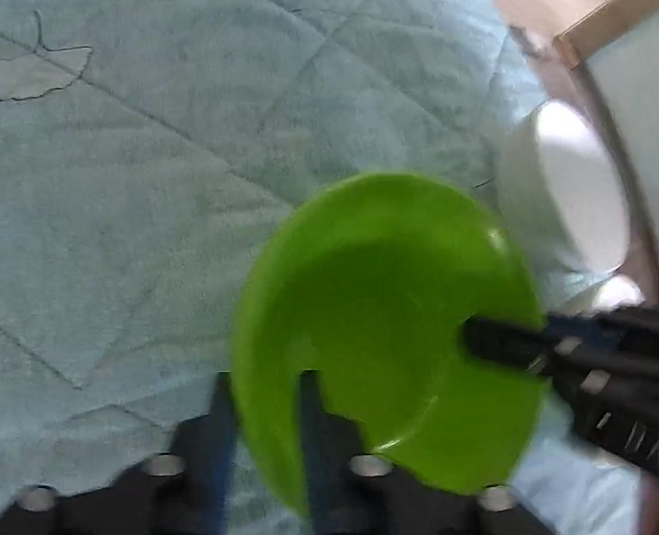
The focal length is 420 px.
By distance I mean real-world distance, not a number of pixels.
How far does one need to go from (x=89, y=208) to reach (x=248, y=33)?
11.1 cm

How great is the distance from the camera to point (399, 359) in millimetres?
170

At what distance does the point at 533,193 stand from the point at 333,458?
0.160 meters

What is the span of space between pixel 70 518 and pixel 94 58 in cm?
16.7

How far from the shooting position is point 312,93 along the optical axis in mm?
181

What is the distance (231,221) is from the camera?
0.152m

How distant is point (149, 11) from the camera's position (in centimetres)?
15.4

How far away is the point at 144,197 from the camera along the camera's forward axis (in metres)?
0.139

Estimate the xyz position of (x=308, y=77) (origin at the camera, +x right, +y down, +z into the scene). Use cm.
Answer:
(-0.8, -8.9, 18.2)

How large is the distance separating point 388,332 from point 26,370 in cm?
13.8

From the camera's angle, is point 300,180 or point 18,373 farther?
point 300,180

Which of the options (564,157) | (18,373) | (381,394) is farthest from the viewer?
(564,157)

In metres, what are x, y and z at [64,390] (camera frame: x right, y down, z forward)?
(-0.086, 0.041, 0.114)

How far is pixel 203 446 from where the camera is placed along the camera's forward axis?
0.277ft

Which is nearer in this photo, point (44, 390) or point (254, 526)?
point (44, 390)

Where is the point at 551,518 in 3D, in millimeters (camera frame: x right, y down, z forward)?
(148, 156, 204)

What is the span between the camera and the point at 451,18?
0.251 metres

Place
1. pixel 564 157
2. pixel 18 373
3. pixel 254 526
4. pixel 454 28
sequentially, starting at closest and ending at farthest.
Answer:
1. pixel 18 373
2. pixel 254 526
3. pixel 564 157
4. pixel 454 28

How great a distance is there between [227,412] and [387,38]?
0.695ft

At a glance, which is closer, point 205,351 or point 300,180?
point 205,351

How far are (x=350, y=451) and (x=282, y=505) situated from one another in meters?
0.074

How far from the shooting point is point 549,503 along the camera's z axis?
20.4 centimetres

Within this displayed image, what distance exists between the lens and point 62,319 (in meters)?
0.119
